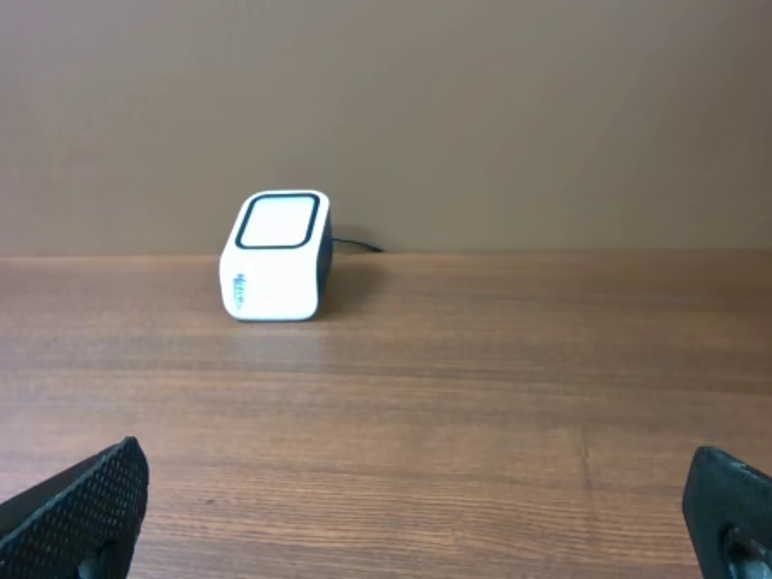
To line the gripper up with the white scanner, it needs to move 5.0 in left.
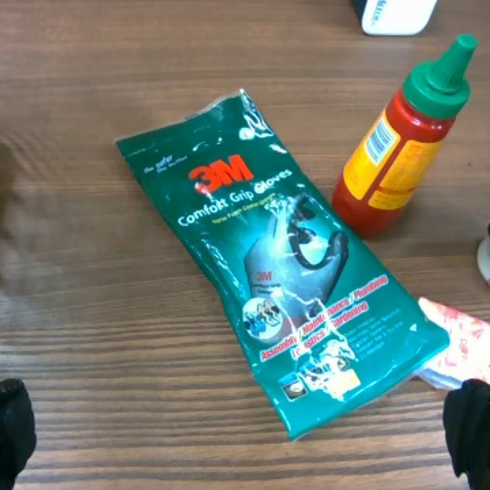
To line the gripper up with the packet at pixel (336,334), it needs to move 2.6 in right.
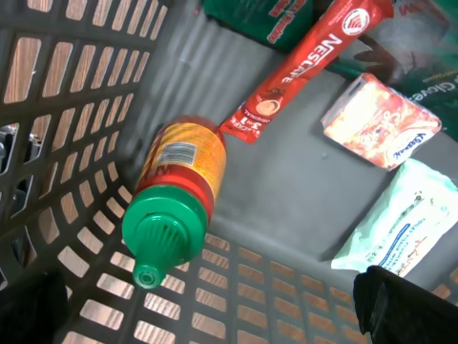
To line the gripper up with the red packet at pixel (353,15), it needs to move 3.0 in right.
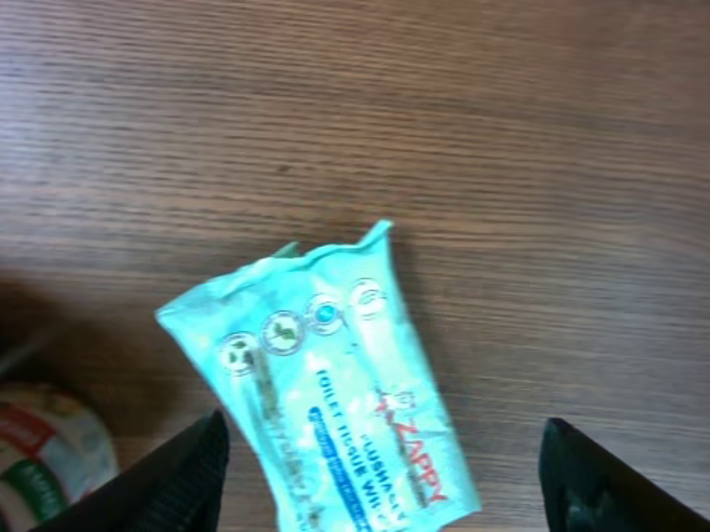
To line the gripper up with the pale teal wipes packet, it needs to move 1.2 in left.
